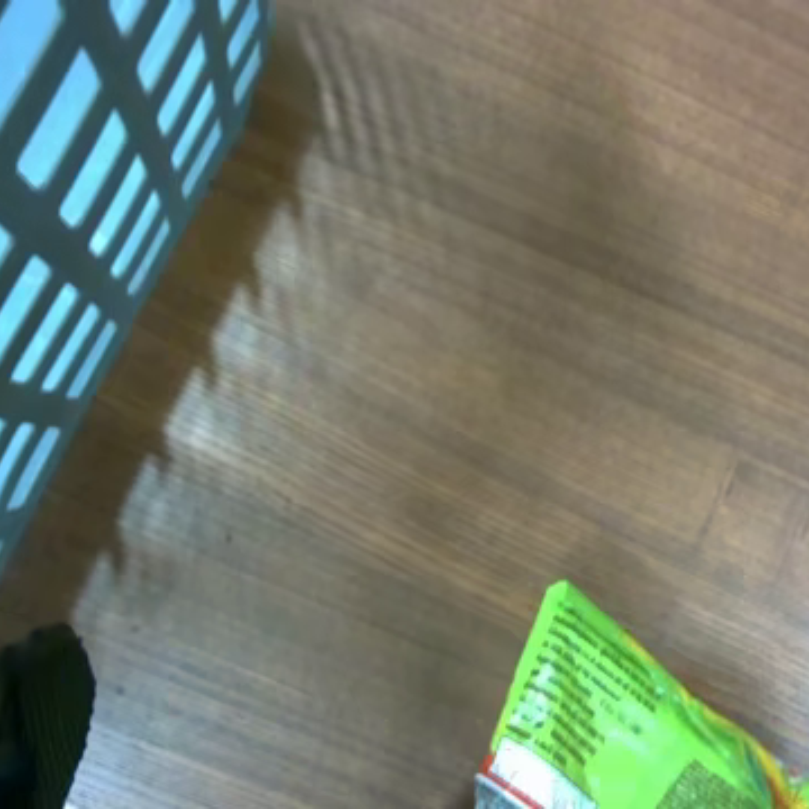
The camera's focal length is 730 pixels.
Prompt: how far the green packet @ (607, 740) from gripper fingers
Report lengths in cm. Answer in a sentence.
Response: The distance separating the green packet @ (607, 740) from the fingertips is 18.3 centimetres.

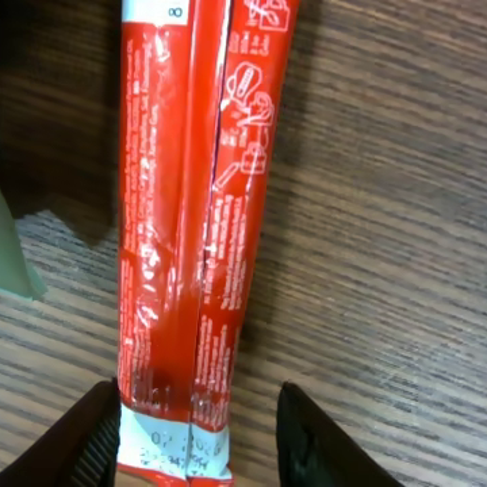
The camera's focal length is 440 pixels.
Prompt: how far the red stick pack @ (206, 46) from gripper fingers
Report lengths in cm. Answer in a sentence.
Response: The distance separating the red stick pack @ (206, 46) from the fingertips is 7.1 centimetres.

